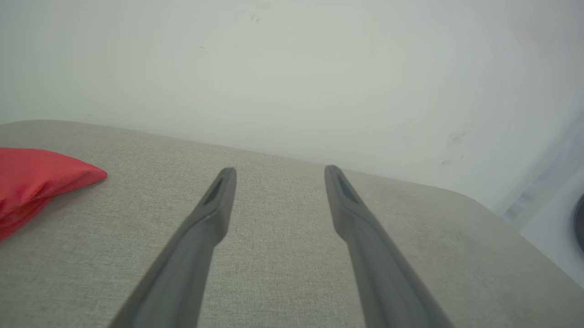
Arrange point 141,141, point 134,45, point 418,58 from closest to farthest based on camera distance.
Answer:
1. point 141,141
2. point 134,45
3. point 418,58

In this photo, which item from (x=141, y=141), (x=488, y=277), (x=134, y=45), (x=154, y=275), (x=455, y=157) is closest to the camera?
(x=154, y=275)

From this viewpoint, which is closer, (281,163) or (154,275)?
(154,275)

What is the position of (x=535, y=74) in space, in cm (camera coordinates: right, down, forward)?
(80.5, -27.1, 67.7)

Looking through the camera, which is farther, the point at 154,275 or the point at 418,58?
the point at 418,58

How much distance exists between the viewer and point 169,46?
0.513m

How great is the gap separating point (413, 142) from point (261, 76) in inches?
20.93

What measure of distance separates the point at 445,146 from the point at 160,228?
0.863 m

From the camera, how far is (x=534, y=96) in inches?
28.27

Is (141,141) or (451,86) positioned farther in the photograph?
(451,86)

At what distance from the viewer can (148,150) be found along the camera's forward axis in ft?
1.218

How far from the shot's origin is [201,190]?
1.018 ft

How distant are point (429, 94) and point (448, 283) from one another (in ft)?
1.825

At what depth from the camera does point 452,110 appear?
2.289 feet

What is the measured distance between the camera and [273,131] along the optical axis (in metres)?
0.645

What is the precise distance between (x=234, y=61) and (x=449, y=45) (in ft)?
1.926

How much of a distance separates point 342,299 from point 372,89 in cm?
55.5

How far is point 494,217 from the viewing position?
0.536 metres

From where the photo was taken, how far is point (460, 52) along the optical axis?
61.4 centimetres

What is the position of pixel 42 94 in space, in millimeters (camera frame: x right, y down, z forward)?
(-615, -156, 519)

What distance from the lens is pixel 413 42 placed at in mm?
585

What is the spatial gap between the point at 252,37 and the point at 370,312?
58.3cm

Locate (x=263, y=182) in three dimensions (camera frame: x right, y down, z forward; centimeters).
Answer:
(-4.4, 4.2, 36.7)
